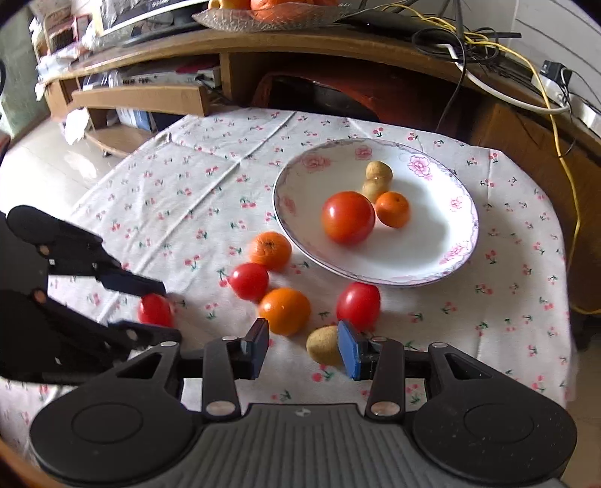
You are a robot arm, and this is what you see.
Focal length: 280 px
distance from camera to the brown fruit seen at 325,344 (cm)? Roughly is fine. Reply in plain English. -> It's roughly 17 cm from the lens.
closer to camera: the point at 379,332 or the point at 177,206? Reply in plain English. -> That's the point at 379,332.
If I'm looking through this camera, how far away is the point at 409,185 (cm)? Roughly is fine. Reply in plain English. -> Depth: 27 cm.
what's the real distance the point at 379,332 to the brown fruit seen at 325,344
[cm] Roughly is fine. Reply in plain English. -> My estimate is 5 cm.
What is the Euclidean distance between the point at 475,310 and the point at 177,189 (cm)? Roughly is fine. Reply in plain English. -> approx 33 cm
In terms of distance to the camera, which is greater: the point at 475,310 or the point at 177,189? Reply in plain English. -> I think the point at 177,189.
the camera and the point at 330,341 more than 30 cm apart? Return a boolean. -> false
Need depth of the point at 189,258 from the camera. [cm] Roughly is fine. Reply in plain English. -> About 24 cm from the camera.
